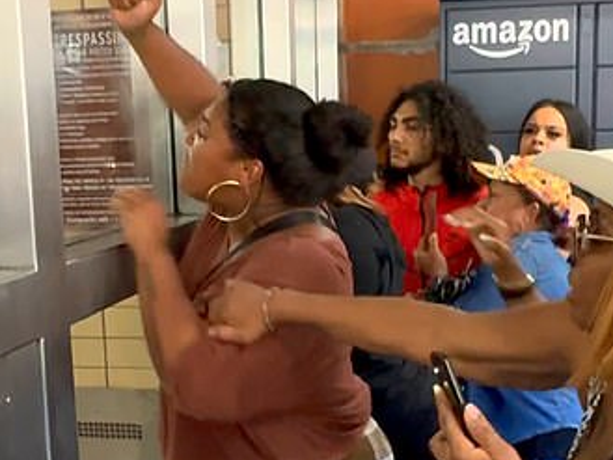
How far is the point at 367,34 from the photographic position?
4.92 metres

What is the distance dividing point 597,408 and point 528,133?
2468 millimetres

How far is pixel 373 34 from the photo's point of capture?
4.91m

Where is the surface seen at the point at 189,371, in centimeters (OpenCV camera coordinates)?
(-20, 24, 149)

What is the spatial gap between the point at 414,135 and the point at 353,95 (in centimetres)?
177

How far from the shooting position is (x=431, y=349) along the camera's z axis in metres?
1.48

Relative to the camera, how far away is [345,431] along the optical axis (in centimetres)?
170

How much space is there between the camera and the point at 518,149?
412cm

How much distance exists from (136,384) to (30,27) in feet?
6.46

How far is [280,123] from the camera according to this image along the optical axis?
5.38ft

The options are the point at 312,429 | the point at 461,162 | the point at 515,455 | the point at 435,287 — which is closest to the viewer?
the point at 515,455

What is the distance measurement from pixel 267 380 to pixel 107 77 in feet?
3.00

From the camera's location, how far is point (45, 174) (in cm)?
143

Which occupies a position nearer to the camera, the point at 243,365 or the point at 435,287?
the point at 243,365

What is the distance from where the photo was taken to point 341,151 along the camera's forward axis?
5.54 ft

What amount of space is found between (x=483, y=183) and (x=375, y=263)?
44.9 inches

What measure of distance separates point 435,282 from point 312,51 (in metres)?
2.28

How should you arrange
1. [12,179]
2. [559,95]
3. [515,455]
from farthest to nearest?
[559,95], [12,179], [515,455]

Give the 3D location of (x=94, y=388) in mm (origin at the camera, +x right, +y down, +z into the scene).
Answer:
(-764, 569, 3176)

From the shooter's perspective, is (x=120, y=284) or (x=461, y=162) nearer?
(x=120, y=284)

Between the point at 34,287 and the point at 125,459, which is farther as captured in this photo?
the point at 125,459

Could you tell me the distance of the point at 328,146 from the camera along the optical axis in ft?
5.50

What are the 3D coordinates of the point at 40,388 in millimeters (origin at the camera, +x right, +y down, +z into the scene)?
(-433, 257, 1432)
